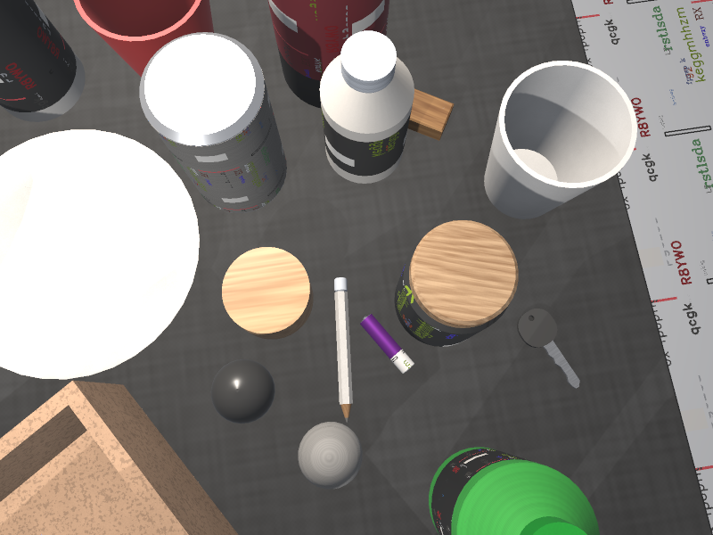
Q1. I'd like the distance from the camera to the pencil @ (343,346). Answer in millimeters. Return JSON.
A1. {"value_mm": 403}

Q2. How far away does the cup @ (557,137) sit from the point where this was shot? Answer in millimeters. Return JSON.
A2. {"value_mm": 413}

Q3. What's the camera's distance to the spot at pixel (472,52)? Answer in millimeters. Return JSON.
A3. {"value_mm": 460}

